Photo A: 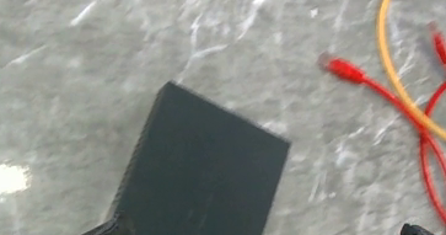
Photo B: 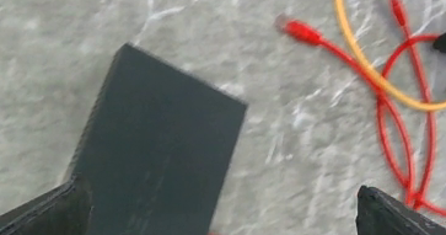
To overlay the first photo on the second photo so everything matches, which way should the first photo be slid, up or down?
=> up
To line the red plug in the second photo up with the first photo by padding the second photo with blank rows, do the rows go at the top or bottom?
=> top
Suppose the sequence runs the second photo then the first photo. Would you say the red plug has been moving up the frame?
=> no
